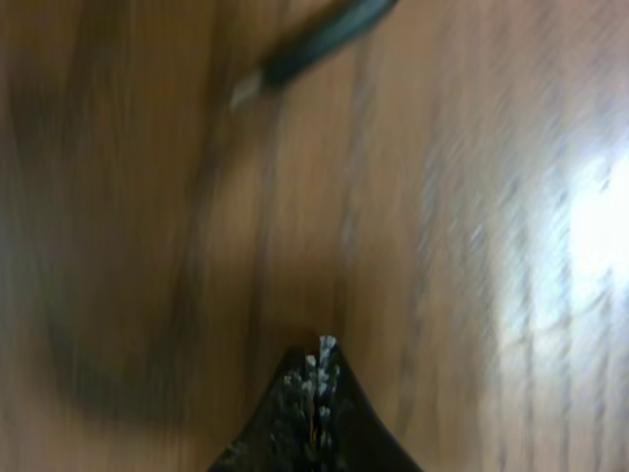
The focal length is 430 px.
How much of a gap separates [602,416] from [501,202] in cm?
5.1

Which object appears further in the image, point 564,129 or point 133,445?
point 133,445

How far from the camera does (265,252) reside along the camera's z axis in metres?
0.097

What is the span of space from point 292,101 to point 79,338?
8.4 cm

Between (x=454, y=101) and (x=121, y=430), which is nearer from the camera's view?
(x=454, y=101)

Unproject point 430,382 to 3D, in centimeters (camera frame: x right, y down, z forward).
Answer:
(2.6, 3.3, 9.7)

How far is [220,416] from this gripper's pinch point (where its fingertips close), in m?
0.028

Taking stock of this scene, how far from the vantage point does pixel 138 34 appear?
92 mm

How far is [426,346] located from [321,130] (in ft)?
0.173

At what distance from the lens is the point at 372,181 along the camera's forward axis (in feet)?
0.299

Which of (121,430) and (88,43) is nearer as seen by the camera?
(88,43)

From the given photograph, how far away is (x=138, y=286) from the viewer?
10.5 cm

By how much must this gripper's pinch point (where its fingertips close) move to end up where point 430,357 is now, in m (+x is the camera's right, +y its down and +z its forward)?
(0.028, -0.007, 0.001)

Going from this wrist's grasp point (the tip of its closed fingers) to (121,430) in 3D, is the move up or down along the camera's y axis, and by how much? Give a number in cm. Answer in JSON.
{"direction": "down", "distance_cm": 2.0}

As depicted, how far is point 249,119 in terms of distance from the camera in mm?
92

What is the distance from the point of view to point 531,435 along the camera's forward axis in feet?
0.313

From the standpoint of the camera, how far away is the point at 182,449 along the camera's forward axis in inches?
4.43

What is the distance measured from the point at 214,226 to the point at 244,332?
0.027 m

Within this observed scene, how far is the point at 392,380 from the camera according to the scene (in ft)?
0.321

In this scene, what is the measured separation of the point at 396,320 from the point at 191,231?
0.051 metres

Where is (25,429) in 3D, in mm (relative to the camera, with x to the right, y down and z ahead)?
(-85, 57, 123)

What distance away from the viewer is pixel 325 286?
0.316 feet

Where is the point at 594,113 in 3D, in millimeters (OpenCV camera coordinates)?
(53, -23, 81)

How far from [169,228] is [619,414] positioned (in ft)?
0.351

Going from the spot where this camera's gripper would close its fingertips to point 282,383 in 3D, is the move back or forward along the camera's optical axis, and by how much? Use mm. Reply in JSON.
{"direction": "back", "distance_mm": 20}
